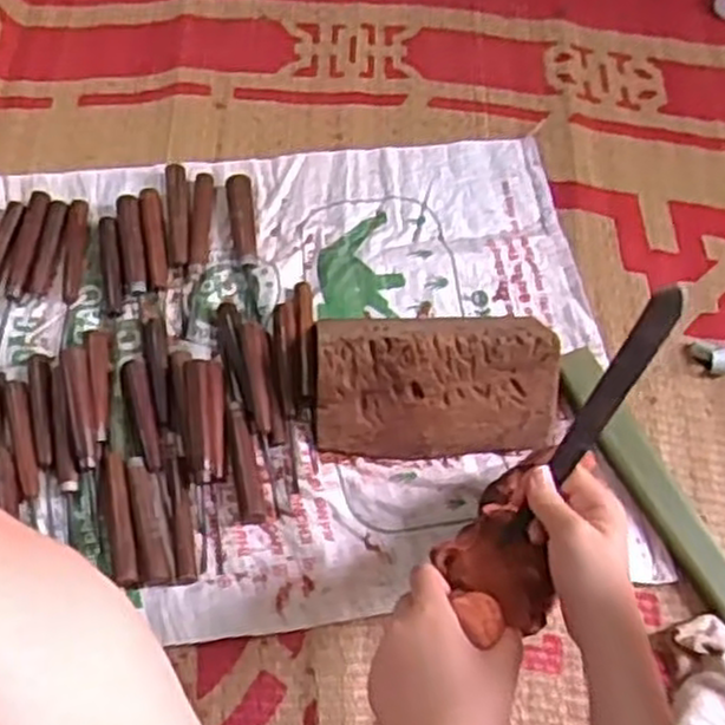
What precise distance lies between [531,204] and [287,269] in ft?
0.841

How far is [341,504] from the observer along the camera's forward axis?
75.8cm

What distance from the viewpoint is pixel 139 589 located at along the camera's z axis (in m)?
0.708

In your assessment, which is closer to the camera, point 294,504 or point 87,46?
point 294,504

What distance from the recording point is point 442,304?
85.0 centimetres

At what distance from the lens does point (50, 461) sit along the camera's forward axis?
74.9 centimetres

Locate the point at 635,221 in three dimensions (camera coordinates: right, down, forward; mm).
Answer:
(272, -141, 901)

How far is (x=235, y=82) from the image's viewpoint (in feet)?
3.183

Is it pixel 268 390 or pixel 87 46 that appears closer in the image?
pixel 268 390

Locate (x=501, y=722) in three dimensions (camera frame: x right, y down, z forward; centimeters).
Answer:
(7.3, 19.1, 47.9)

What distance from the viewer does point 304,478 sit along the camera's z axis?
76.8cm

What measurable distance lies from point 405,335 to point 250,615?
0.858 feet

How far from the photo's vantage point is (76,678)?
333 millimetres

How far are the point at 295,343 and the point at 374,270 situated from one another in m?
0.112

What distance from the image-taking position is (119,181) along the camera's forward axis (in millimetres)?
892

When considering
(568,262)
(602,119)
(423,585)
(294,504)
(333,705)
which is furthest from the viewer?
(602,119)

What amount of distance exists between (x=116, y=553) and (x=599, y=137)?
2.103 feet

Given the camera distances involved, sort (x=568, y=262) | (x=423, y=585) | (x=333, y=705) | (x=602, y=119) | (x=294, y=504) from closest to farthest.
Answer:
(x=423, y=585)
(x=333, y=705)
(x=294, y=504)
(x=568, y=262)
(x=602, y=119)

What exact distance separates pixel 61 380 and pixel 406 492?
31.5 cm

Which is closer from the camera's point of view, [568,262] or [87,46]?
[568,262]

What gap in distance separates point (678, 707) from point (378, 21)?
0.760m

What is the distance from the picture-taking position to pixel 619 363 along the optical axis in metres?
0.562

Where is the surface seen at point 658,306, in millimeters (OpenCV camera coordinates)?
(182, -35, 560)
